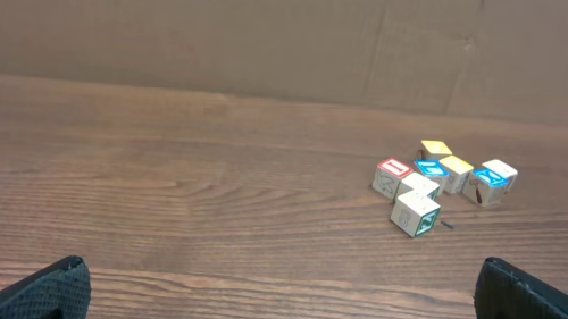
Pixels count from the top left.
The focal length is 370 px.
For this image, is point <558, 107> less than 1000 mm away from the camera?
Yes
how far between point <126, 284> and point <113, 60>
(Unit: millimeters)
Roughly 443 mm
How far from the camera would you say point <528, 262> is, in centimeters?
Roughly 35.0 cm
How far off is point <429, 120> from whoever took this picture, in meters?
Roughly 0.606 m
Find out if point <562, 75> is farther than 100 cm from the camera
No
